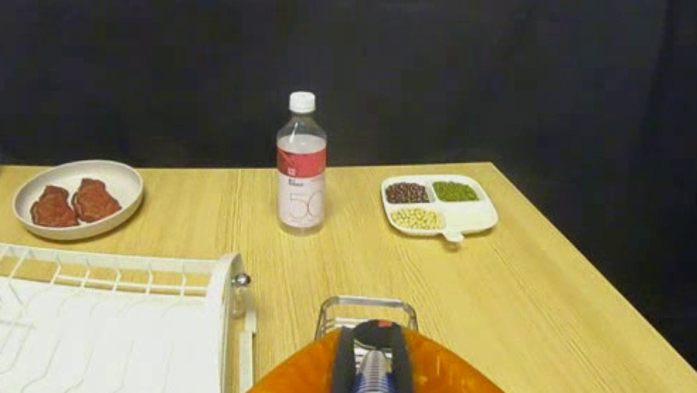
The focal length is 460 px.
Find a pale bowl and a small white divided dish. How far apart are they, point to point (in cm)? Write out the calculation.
Pale bowl: pixel (78, 199), depth ≈ 53.6 cm
Small white divided dish: pixel (439, 206), depth ≈ 62.4 cm
Difference in the image plane ≈ 48.8 cm
Depth difference = 62.4 - 53.6 = 8.8 cm
Total distance = √(difference in the image plane² + depth difference²) = √(48.8² + 8.8²) = 49.6 cm
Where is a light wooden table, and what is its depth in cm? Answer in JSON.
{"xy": [553, 322], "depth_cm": 41.5}
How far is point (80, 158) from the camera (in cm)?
73.2
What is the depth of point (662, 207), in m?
0.76
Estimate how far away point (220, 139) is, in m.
0.77
